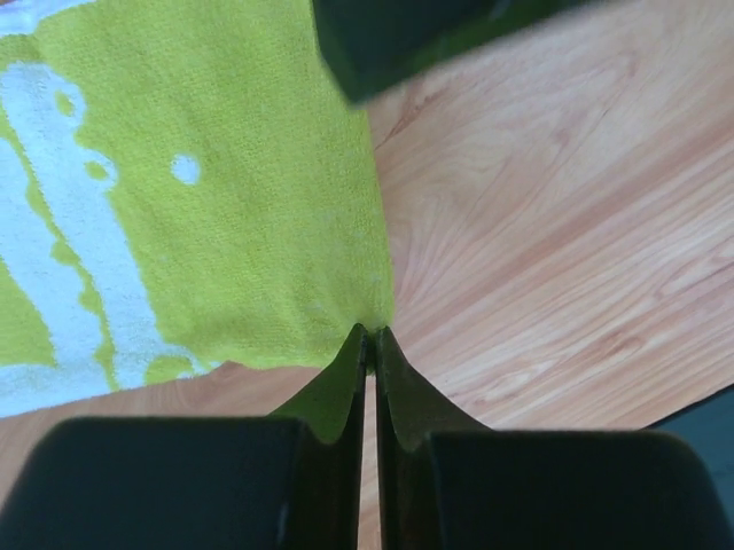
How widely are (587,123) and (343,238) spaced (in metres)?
0.092

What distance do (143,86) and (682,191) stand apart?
18.7cm

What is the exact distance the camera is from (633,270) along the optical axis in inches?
7.08

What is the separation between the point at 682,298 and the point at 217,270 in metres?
0.191

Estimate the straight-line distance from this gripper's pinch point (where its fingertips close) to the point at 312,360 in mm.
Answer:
52

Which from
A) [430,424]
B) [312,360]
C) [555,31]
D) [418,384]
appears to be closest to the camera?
[430,424]

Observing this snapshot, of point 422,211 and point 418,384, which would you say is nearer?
point 418,384

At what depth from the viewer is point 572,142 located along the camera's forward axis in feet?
0.501

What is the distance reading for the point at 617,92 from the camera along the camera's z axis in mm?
144

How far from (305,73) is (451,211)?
0.226ft

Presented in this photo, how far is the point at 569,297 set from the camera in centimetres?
18.6

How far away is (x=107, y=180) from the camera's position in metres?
0.148

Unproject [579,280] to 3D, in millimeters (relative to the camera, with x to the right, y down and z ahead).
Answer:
(84, 1, 182)

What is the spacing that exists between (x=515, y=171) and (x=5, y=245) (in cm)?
18.5

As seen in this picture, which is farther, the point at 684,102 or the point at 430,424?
the point at 684,102

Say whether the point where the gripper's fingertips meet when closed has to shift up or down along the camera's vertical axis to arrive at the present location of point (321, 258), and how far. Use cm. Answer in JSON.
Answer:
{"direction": "up", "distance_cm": 2.8}

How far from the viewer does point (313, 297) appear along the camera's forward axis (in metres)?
0.174

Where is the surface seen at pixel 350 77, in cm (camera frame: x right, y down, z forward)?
(-0.4, -3.4, 7.4)

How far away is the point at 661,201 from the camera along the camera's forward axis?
0.164 metres

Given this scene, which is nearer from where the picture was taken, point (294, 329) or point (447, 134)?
point (447, 134)

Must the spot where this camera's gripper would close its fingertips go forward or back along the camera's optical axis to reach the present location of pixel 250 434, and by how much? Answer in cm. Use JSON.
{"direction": "back", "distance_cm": 11.6}

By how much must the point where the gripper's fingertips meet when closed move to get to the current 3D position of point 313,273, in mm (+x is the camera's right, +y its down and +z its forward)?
(-22, -22, 21)

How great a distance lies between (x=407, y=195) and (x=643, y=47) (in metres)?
0.087

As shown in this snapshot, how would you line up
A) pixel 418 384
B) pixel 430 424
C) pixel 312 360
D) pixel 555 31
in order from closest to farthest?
pixel 430 424 → pixel 418 384 → pixel 555 31 → pixel 312 360

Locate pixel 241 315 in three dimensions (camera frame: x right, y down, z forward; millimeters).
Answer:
(-53, 15, 179)

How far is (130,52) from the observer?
13.0 centimetres

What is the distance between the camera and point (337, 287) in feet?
0.555
